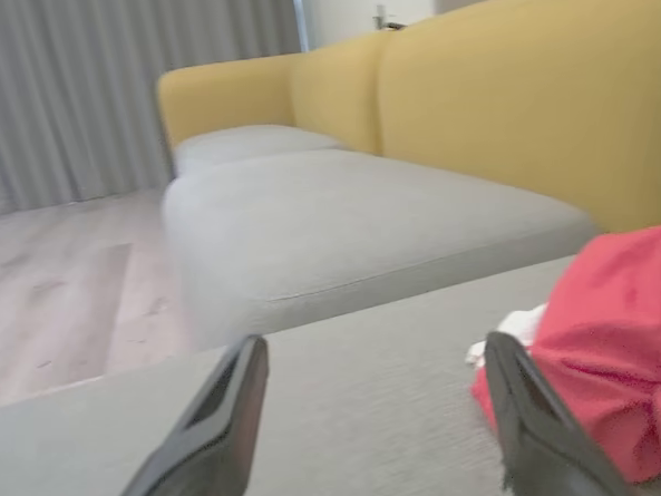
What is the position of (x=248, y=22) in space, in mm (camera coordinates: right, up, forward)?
(-511, 1419, 3655)

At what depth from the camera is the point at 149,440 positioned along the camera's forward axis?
1.026ft

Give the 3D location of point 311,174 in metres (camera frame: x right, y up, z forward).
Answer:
(-0.036, 0.151, 1.163)

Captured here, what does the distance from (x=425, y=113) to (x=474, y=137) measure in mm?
258

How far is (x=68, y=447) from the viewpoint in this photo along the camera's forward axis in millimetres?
324

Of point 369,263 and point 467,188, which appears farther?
point 467,188

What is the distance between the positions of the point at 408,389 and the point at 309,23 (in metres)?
3.459

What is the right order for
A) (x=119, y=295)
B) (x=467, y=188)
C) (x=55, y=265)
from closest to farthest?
(x=467, y=188) < (x=119, y=295) < (x=55, y=265)

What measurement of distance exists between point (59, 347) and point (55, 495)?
1288mm

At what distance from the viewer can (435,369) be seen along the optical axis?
33.3cm

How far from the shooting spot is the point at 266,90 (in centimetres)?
287.5

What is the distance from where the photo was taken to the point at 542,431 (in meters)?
0.075

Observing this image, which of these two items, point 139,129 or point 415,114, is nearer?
point 415,114

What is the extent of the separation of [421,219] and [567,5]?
442 mm

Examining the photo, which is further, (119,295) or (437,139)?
(119,295)

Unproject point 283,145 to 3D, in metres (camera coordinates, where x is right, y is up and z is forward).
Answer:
(-0.161, 0.361, 2.010)

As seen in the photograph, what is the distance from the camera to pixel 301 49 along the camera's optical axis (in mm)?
3768

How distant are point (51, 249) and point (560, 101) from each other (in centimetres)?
224.2

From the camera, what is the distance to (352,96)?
6.231 ft

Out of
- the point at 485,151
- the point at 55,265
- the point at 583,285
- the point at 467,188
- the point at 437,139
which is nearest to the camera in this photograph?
the point at 583,285

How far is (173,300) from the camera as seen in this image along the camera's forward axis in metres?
1.665

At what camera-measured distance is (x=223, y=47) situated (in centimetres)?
364.8

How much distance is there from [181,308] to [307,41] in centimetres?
250.2
